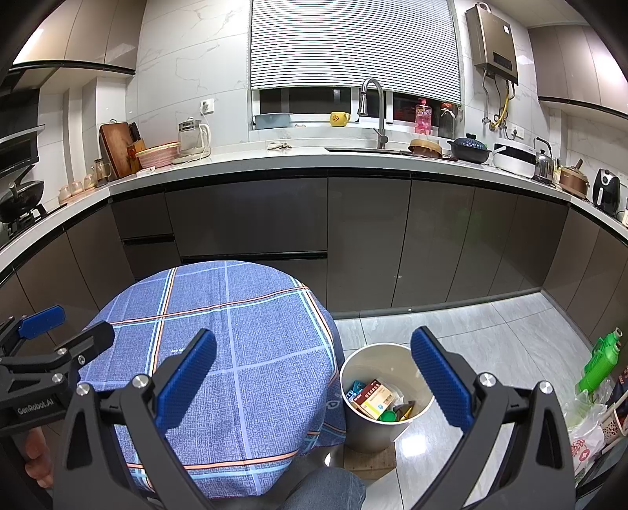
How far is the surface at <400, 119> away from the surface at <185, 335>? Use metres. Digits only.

1.652

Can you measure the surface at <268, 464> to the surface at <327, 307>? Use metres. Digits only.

0.976

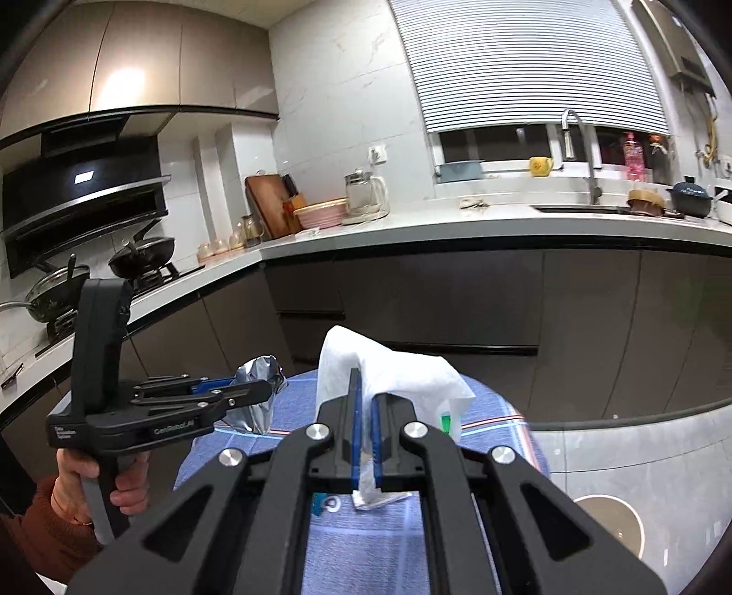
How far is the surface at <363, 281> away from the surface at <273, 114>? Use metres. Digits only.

1.260

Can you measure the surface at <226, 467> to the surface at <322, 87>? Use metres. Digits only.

1.725

